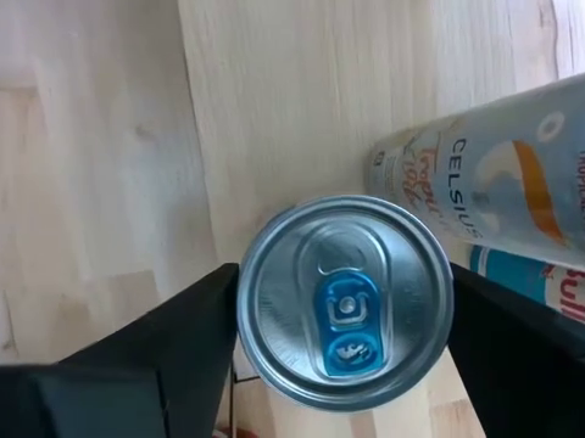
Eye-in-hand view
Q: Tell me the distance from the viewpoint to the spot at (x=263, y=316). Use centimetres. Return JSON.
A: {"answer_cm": 9.4}
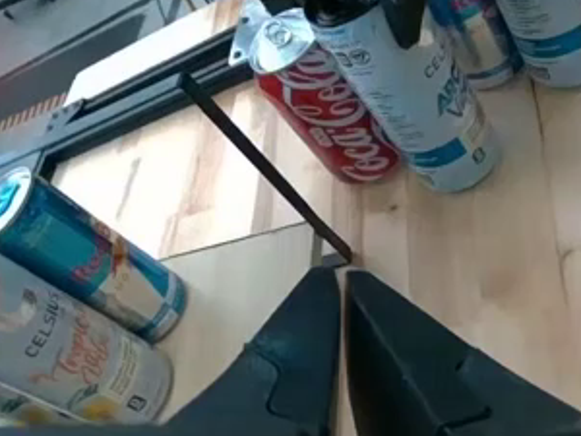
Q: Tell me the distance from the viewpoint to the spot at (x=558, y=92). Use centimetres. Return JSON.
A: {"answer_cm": 40.4}
